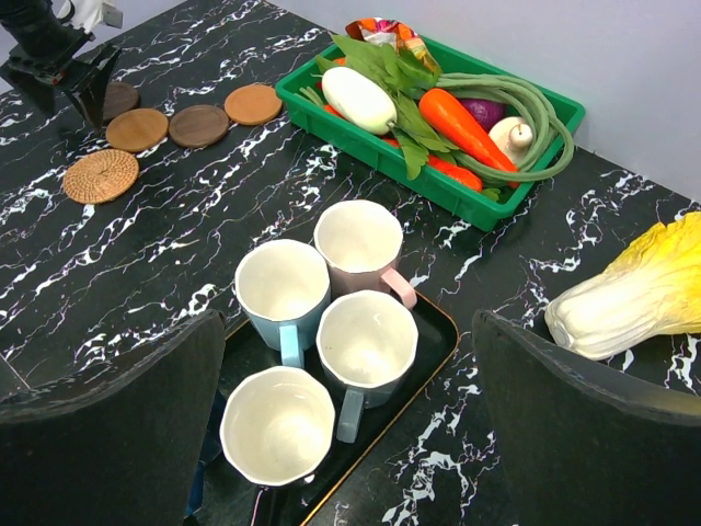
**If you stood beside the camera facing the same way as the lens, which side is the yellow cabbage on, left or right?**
right

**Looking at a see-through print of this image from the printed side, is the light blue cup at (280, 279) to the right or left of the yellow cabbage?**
left

